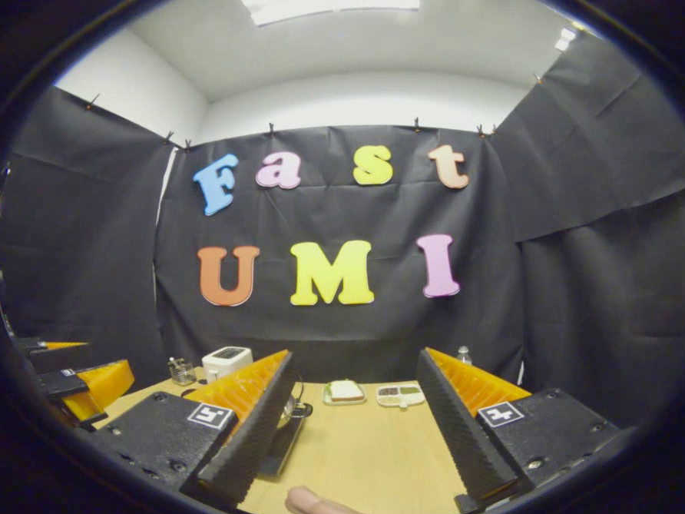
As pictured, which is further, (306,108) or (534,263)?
(306,108)

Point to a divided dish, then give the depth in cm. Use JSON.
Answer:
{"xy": [400, 395], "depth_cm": 69.2}

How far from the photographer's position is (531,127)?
74.6 cm

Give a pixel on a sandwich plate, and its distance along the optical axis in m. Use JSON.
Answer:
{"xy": [342, 391], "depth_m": 0.726}

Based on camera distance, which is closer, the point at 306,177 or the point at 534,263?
the point at 534,263

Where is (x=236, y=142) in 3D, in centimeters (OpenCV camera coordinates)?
(-65.3, -79.1, 126.9)

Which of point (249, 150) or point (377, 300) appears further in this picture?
point (249, 150)

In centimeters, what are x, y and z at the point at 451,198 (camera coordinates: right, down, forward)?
(52.8, -32.2, 108.9)

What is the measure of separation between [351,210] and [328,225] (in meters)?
0.133

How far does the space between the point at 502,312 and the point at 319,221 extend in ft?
3.179

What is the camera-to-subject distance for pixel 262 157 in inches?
49.66

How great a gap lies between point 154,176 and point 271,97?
1.185 meters

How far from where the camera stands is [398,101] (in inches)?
56.63

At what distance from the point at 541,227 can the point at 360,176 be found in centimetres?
89.7

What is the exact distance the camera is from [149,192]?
1047 mm

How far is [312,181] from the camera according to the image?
3.944 feet

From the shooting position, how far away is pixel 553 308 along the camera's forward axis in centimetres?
69.0

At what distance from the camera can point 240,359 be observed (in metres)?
0.753

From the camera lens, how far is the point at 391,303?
1.017 meters
